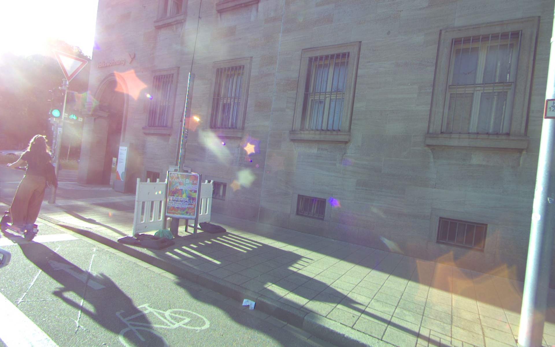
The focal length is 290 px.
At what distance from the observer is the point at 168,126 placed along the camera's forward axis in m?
10.5

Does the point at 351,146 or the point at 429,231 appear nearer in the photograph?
the point at 429,231

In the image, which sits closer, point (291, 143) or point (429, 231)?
point (429, 231)

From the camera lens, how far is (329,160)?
727 cm

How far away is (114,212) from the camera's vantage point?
7.86 m

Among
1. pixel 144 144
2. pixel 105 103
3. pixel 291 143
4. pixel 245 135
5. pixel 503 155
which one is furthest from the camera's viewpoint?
pixel 105 103

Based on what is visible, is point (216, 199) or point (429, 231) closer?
point (429, 231)

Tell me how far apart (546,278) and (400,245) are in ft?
11.0

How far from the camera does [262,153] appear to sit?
330 inches

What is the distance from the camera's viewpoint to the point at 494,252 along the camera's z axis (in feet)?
17.9

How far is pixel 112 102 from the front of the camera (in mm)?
14097

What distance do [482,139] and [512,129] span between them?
0.50m

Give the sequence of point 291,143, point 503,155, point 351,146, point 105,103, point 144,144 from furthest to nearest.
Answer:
point 105,103 > point 144,144 > point 291,143 > point 351,146 > point 503,155

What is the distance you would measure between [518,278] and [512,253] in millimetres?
431

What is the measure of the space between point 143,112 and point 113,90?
359 cm

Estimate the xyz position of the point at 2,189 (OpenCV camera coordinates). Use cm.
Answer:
(-958, 28, 991)

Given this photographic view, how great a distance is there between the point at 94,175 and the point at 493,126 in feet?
50.8

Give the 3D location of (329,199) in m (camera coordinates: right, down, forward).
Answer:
(1.29, 0.45, 7.20)

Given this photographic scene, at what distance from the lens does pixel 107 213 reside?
771 centimetres

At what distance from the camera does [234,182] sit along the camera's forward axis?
29.0 feet

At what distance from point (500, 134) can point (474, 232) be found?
191cm

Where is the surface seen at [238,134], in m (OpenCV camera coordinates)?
(-1.23, -1.36, 8.70)

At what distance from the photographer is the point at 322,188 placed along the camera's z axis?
288 inches
